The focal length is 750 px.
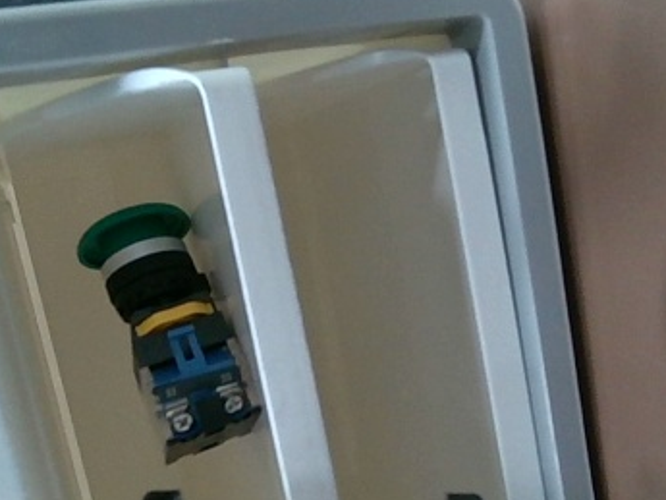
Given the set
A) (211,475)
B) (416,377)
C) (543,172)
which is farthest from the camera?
(211,475)

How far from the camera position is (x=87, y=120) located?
0.194 m

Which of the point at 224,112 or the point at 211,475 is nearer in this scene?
the point at 224,112

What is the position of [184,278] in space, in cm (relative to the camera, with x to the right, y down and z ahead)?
(-4.6, 0.9, 23.3)

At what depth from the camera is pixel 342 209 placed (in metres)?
0.223

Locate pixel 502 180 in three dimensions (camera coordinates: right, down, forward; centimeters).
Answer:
(4.6, -1.9, 20.3)

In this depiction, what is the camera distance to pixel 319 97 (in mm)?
210

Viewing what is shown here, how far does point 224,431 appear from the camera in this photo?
226 mm

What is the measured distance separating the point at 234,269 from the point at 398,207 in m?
0.056

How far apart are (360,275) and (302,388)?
61 millimetres

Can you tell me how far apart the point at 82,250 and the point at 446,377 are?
0.396 ft

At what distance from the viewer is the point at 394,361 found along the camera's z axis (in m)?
0.228

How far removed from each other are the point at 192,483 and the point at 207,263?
0.090 metres

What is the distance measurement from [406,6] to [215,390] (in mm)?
120

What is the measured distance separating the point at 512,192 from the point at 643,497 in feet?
0.299

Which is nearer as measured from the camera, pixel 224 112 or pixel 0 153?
pixel 224 112

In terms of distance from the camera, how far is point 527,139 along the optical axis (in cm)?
20.1

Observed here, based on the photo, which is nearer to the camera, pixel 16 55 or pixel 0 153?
pixel 16 55

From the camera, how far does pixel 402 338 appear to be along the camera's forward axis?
0.736 feet

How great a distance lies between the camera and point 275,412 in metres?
0.174

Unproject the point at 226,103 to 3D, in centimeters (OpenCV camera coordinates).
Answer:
(-2.3, -3.2, 16.8)

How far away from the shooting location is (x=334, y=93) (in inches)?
8.21

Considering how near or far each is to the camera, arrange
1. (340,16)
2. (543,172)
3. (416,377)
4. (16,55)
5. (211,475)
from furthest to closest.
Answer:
(211,475) → (416,377) → (543,172) → (340,16) → (16,55)
